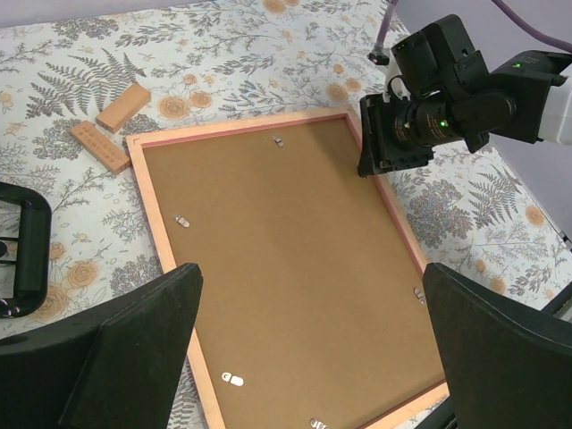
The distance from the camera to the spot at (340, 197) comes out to 22 inches.
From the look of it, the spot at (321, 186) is 22 inches from the camera.
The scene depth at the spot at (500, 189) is 26 inches.
